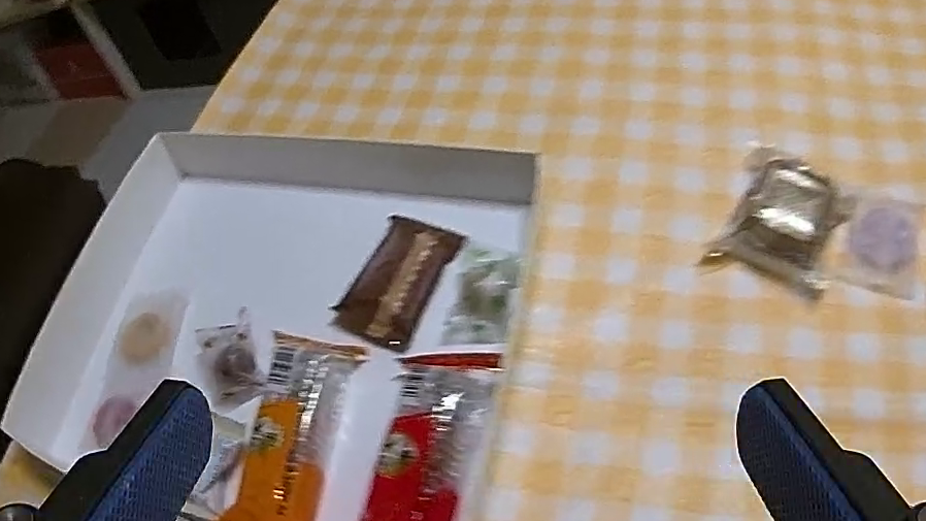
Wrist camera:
[request] Can you estimate how far the white tray @ 263,225 is from the orange packet @ 303,406? [centimetres]
[reply] Looks like 17.1 cm.
[request] What is the depth value of the red packet @ 445,392? [centimetres]
[reply] It's roughly 32.1 cm from the lens.
[request] Which one is farther, camera-wise: the brown packet @ 389,295 or the white tray?
[reply] That's the white tray.
[request] Can you tell how far the orange packet @ 303,406 is from the camera? [centimetres]
[reply] That's 33.2 cm.
